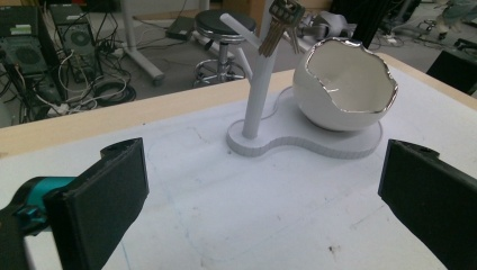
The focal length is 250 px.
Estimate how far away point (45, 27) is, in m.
1.270
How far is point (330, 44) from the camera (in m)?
0.337
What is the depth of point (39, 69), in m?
1.138
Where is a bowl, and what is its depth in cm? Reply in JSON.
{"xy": [344, 86], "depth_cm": 37.8}
